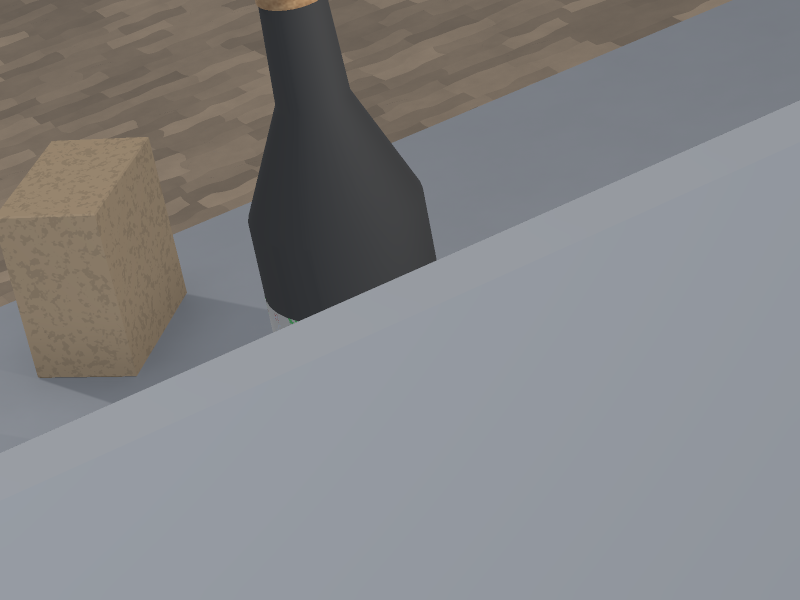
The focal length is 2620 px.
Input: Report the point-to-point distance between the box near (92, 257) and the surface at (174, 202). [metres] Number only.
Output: 2.04
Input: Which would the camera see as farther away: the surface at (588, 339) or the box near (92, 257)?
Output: box near (92, 257)
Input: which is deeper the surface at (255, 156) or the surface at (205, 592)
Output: surface at (255, 156)
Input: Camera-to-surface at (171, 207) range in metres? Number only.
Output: 3.38
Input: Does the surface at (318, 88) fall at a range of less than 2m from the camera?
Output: Yes.
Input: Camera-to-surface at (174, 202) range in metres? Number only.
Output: 3.39
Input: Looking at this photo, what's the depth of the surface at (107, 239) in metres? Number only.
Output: 1.36
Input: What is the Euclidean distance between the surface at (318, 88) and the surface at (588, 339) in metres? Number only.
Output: 0.40
